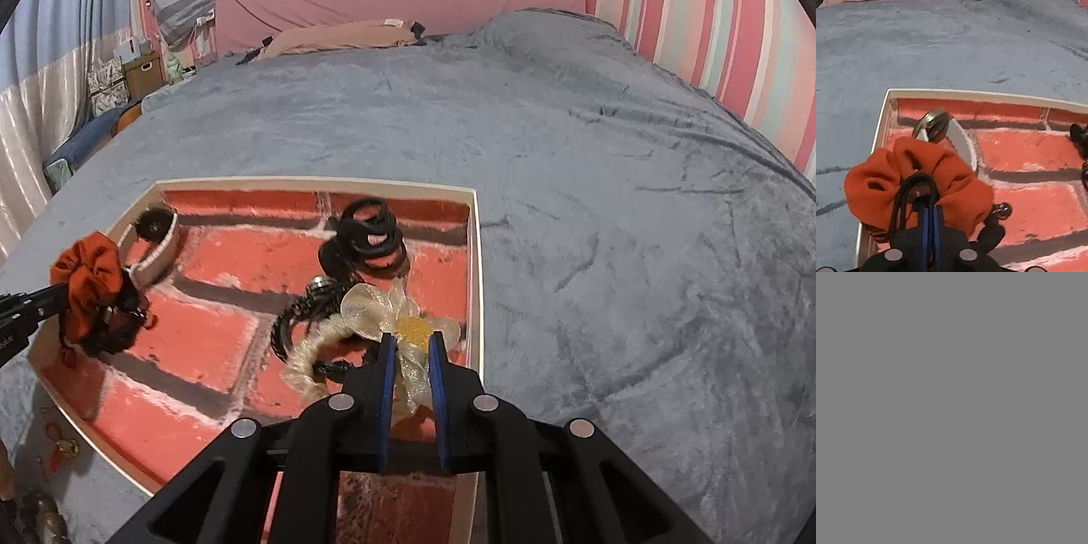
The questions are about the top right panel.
**Question:** What distance separates the surface at (1013, 208) from the orange scrunchie located at (892, 183) (cm)? A rough figure will do.
**Answer:** 11 centimeters

**Question:** How far back from the lens is the orange scrunchie located at (892, 183) (cm)? A rough figure will do.
**Answer:** 13 centimeters

**Question:** From this vantage point, how far off is the surface at (1013, 208) (cm)? A rough figure will do.
**Answer:** 19 centimeters

**Question:** distance camera the surface at (1036, 0)
Report lengths in cm. A rough figure will do.
**Answer:** 94 centimeters

**Question:** Where along the depth axis is the surface at (854, 156), counting from the camera (cm)? A rough figure will do.
**Answer:** 21 centimeters

